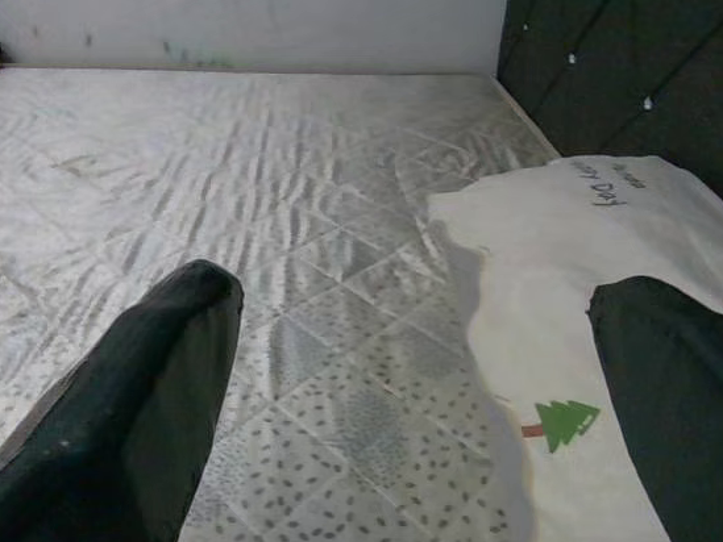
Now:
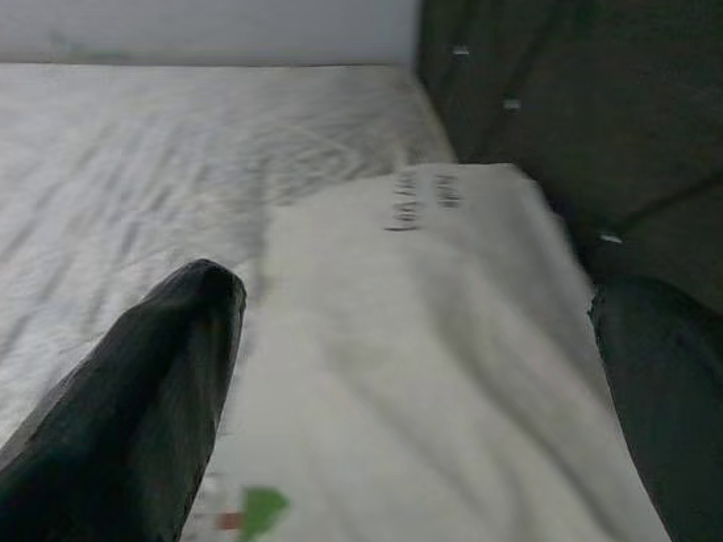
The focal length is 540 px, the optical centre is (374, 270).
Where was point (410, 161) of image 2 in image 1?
[520, 160]
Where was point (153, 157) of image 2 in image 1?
[286, 152]
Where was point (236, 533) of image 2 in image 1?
[545, 438]
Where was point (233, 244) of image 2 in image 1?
[388, 228]
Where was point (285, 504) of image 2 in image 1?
[593, 411]
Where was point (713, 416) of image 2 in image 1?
on the gripper
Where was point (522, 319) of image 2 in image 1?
out of view
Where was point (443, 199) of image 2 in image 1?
[629, 181]
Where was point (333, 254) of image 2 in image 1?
[548, 225]
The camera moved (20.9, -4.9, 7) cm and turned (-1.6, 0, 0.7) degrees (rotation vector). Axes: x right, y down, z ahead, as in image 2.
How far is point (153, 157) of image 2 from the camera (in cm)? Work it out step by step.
In image 1: (286, 152)
Lens distortion: small
Without the rotation = (286, 152) rotated by (1.6, 0, -0.7) degrees = (284, 137)
Shift in x = 284 - 153 = 131 px
Pixels from centre = 284 - 374 = -90 px
Depth = (focal length × move right - pixels from centre × move ahead) / shift = (540 × 20.9 - (-90) × 7) / 131 = (11286 - (-630)) / 131 = 11916 / 131 = 91.0 cm
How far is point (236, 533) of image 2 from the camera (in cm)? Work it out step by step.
In image 1: (545, 438)
Lens distortion: small
Without the rotation = (545, 438) rotated by (1.6, 0, -0.7) degrees = (546, 420)
Shift in x = 546 - 236 = 310 px
Pixels from centre = 546 - 374 = 172 px
Depth = (focal length × move right - pixels from centre × move ahead) / shift = (540 × 20.9 - 172 × 7) / 310 = (11286 - 1204) / 310 = 10082 / 310 = 32.5 cm
